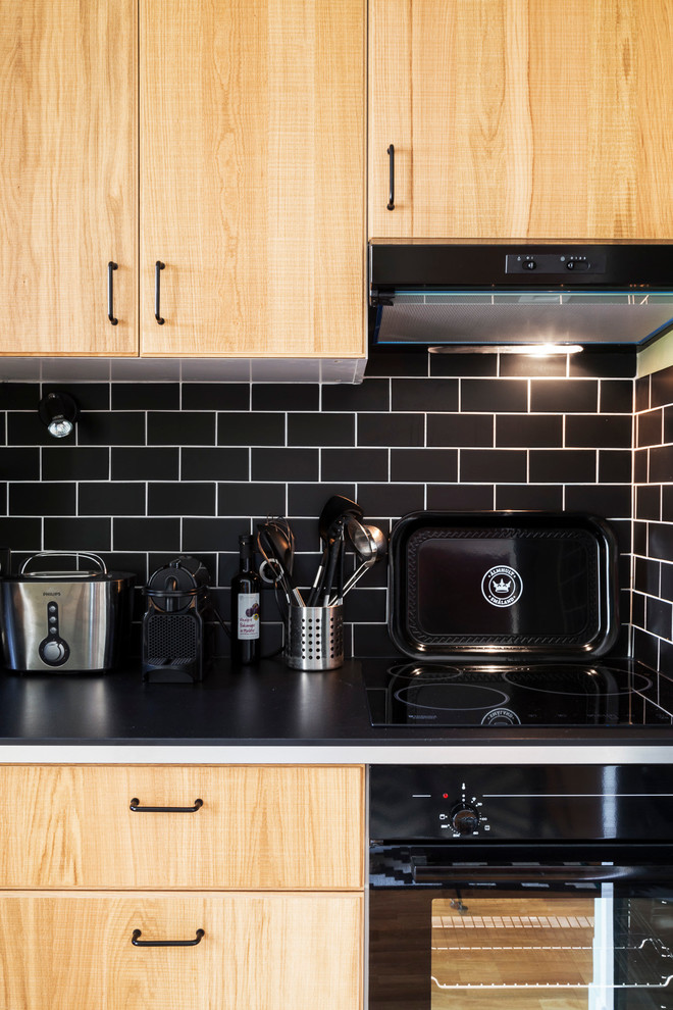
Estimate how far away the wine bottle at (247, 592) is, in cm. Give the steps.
Opposite edges: (246, 535), (244, 665)
True size ≈ 30.7 cm
Size in the image = √((246 − 244)² + (665 − 535)²) = 130 px
Focal length ≈ 750 px
Depth = focal length × true size ÷ size in the image = 750 × 30.7 ÷ 130 = 177.1 cm
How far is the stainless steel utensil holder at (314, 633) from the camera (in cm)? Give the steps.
Opposite edges: (314, 606), (314, 671)
True size ≈ 15.1 cm
Size in the image = 671 − 606 = 65 px
Depth = focal length × true size ÷ size in the image = 750 × 15.1 ÷ 65 = 174.2 cm
